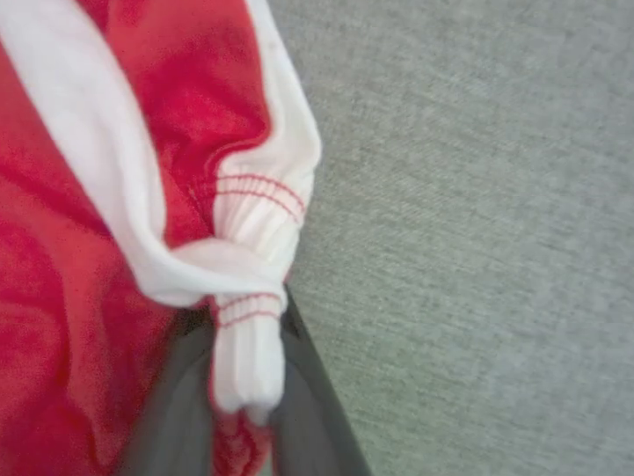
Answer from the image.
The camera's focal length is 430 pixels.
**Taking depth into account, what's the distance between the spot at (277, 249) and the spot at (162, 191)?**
about 2.7 centimetres

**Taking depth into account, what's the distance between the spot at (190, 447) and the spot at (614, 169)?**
about 10.8 centimetres

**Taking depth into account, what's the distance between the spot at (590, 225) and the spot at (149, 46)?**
about 10.6 centimetres

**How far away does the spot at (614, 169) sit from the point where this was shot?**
about 11.1 centimetres

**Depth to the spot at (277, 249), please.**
about 8.8 centimetres

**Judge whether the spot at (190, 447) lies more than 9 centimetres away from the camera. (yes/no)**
no

